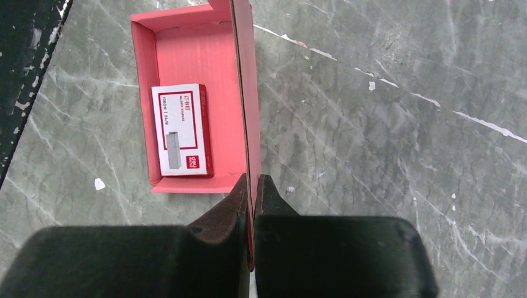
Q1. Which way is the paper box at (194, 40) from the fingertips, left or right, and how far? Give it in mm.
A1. Left 53mm.

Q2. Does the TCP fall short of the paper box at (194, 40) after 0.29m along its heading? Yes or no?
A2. No.

